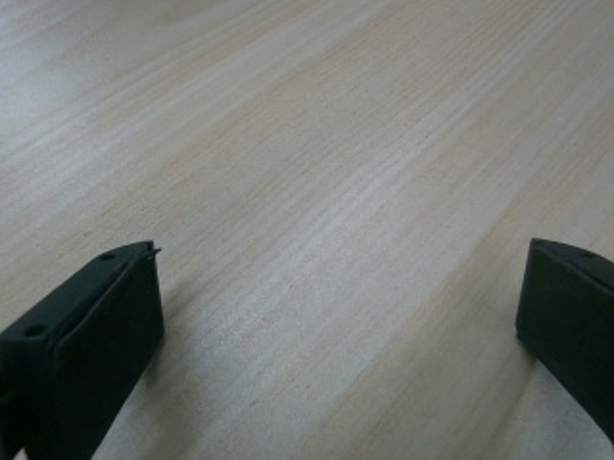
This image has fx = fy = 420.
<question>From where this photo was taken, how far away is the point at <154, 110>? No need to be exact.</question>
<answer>Around 13 cm.</answer>
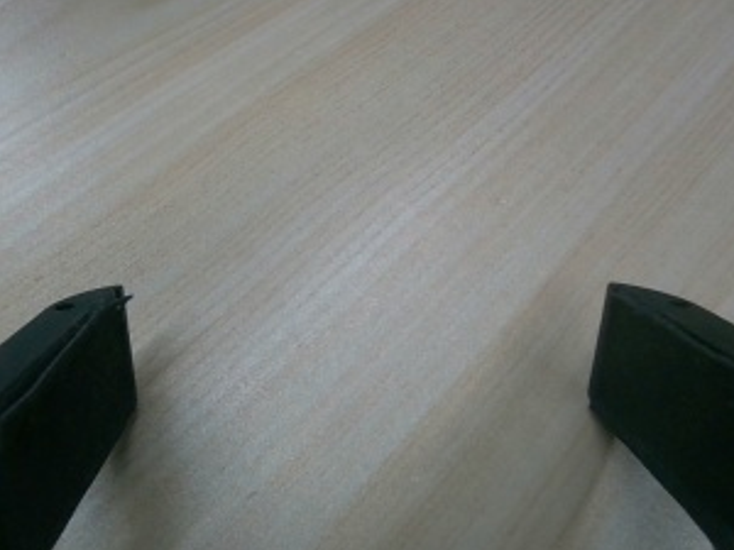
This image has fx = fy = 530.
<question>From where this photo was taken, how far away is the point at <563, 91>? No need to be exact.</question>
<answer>Around 14 cm.</answer>
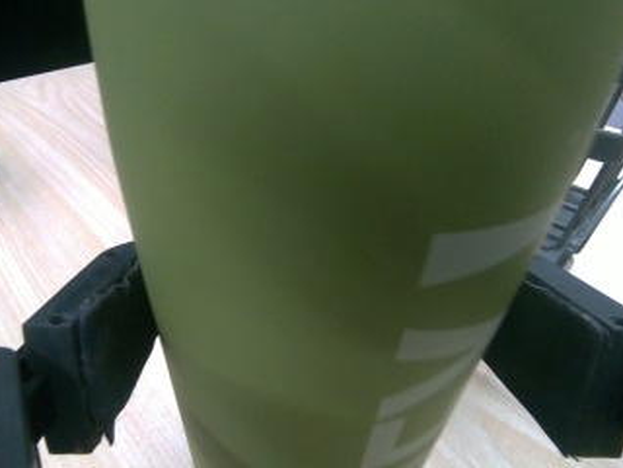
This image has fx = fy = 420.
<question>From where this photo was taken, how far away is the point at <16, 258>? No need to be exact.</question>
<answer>Around 23 cm.</answer>
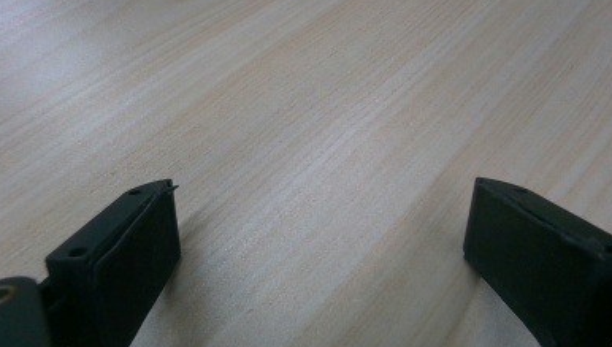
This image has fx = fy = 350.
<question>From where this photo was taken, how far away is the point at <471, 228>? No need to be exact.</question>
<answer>Around 9 cm.</answer>
